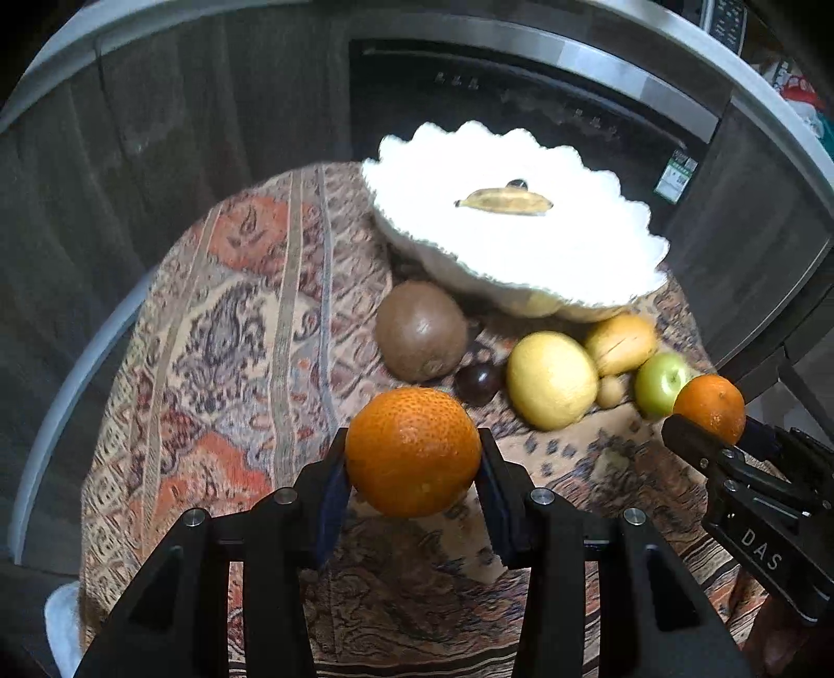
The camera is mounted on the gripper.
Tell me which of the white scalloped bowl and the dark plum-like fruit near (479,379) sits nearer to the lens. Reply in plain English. The dark plum-like fruit.
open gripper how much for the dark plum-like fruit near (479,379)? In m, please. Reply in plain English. 0.03m or so.
